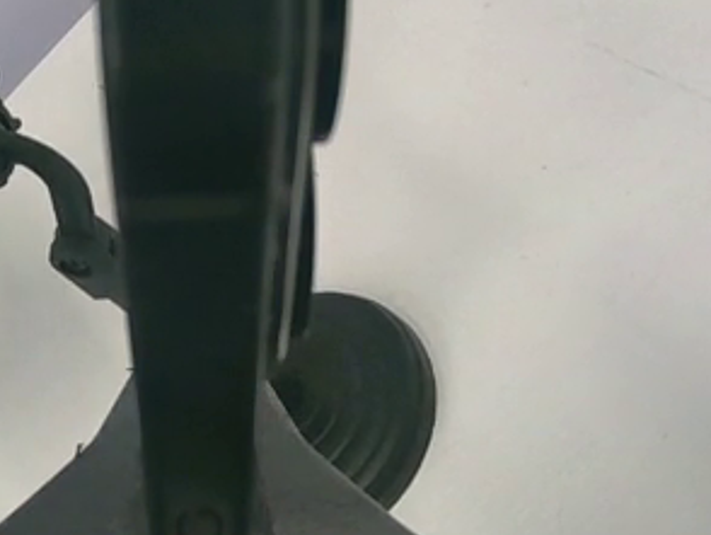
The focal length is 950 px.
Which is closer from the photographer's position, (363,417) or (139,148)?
(139,148)

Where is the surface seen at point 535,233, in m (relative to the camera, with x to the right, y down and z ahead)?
(0.071, -0.014, 0.395)

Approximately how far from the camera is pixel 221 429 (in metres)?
0.07

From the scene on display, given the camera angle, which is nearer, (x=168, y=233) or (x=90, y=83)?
(x=168, y=233)

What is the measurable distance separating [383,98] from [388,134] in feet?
0.08

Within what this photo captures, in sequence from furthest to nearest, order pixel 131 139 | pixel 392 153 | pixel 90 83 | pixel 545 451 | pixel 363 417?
pixel 90 83
pixel 392 153
pixel 363 417
pixel 545 451
pixel 131 139

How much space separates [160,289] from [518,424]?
307 mm

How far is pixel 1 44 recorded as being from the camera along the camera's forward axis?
2.484 ft

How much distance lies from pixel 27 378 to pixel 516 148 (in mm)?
291

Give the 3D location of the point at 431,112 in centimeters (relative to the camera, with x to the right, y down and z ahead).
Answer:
(3.5, -7.4, 46.1)

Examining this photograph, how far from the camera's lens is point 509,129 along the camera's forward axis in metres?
0.43

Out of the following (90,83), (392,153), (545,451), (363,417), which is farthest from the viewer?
(90,83)

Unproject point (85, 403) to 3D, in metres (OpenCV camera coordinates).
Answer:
(-0.140, 0.071, 0.478)

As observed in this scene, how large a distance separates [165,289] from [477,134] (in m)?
0.39

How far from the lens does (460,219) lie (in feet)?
1.37

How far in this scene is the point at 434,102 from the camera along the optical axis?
18.26 inches

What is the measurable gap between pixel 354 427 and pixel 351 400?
0.041 feet

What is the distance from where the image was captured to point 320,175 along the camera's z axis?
476 millimetres

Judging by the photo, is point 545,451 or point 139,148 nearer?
point 139,148

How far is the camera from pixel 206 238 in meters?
0.06

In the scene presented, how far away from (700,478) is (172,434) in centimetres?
27.6

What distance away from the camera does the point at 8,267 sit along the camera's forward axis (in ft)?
1.91

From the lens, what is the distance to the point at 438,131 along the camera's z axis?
1.481 ft
